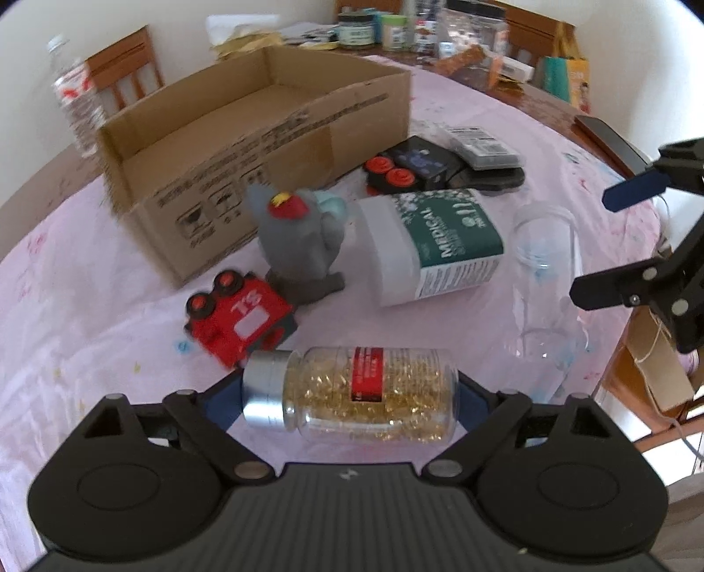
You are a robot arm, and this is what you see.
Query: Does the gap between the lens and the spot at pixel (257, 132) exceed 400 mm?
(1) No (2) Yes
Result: 1
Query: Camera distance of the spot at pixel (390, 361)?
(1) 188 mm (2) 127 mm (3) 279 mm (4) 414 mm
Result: 2
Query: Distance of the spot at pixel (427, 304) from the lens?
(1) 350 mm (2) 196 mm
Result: 2
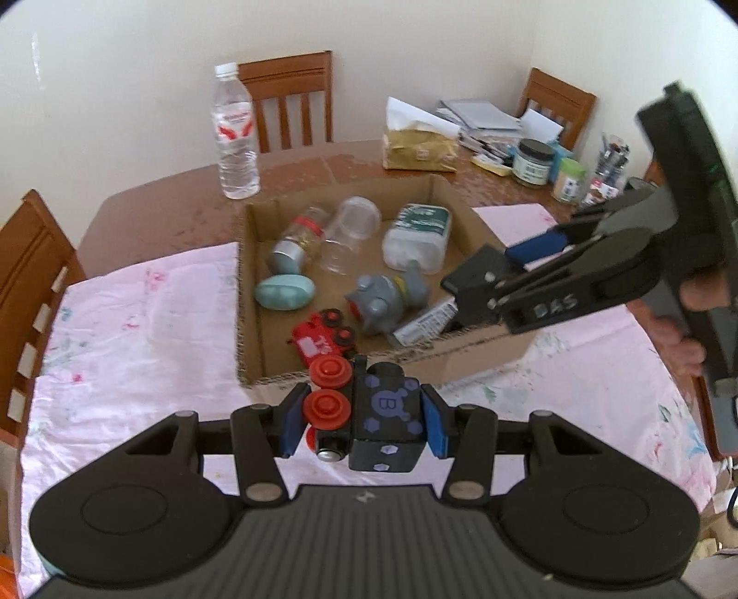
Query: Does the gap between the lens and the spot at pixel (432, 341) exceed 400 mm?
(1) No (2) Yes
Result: 1
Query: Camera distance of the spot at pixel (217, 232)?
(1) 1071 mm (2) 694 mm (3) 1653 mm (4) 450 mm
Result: 4
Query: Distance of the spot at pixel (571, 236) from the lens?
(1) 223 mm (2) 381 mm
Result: 1
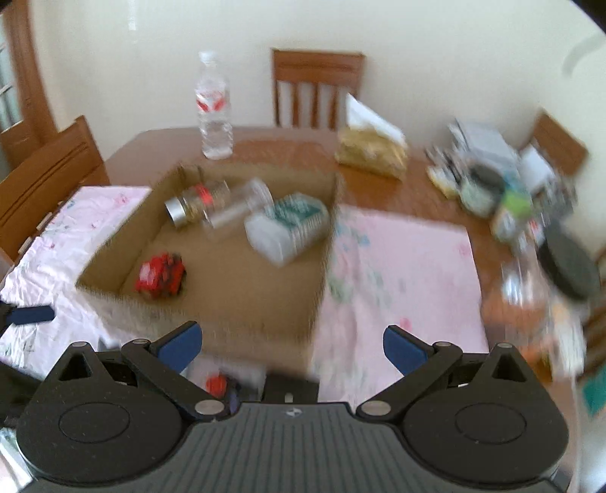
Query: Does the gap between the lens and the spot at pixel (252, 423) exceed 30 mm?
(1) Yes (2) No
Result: 1
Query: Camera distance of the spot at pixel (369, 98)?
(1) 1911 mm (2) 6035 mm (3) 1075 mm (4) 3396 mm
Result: 3
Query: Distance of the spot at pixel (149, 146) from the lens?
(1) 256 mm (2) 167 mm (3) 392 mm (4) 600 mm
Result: 4
